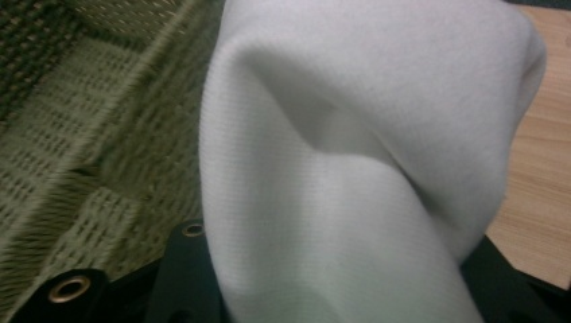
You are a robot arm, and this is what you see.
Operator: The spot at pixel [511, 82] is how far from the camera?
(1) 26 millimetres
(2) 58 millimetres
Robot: (2) 58 millimetres
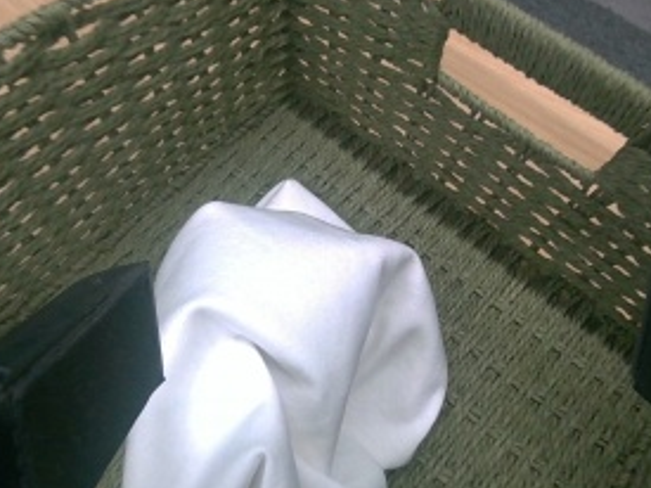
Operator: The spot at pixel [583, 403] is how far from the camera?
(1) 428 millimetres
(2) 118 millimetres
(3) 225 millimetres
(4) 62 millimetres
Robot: (3) 225 millimetres
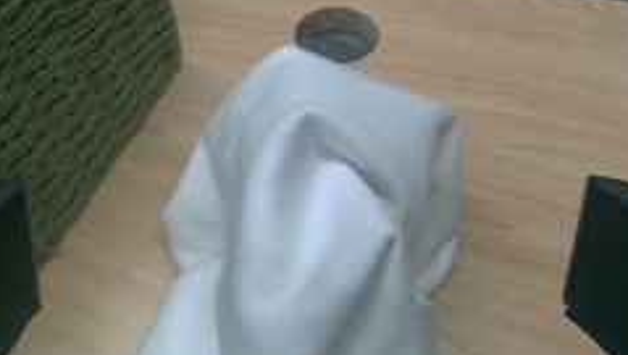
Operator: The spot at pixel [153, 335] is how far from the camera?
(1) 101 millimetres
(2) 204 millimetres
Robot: (2) 204 millimetres
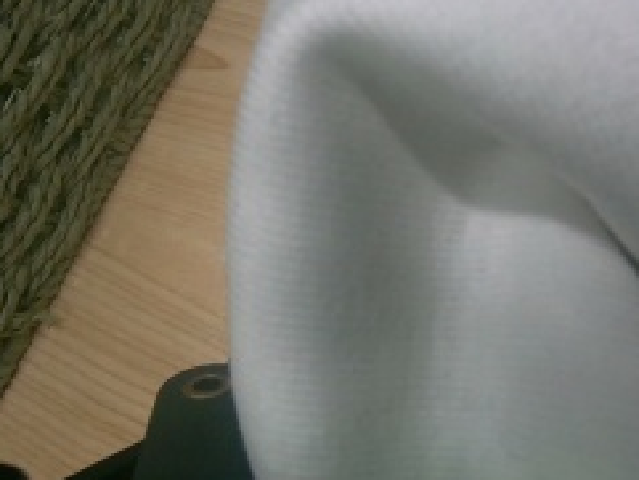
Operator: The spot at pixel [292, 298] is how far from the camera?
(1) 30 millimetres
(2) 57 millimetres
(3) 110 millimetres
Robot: (2) 57 millimetres
